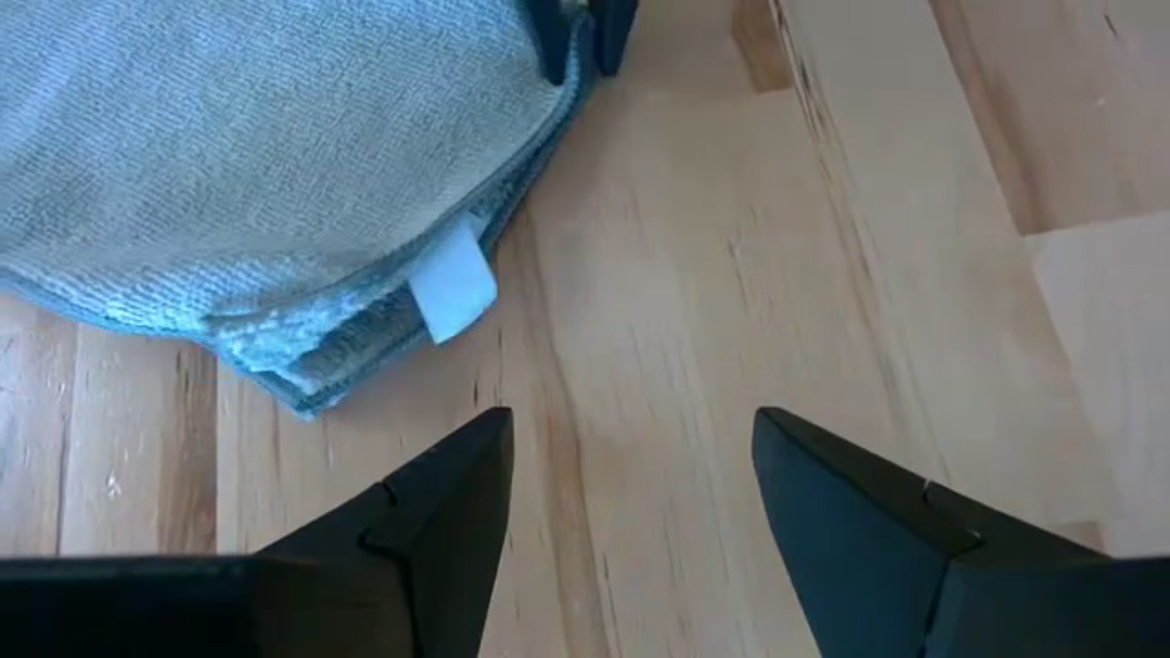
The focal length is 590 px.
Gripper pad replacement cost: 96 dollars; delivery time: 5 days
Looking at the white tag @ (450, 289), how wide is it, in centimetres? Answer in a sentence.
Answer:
In reality, the white tag @ (450, 289) is 2.0 cm wide.
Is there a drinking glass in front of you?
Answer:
No, there is no drinking glass in view.
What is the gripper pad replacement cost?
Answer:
96 dollars
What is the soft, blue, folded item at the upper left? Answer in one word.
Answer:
Cloth
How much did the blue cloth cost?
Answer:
I can't tell from the photo how much the cloth cost.
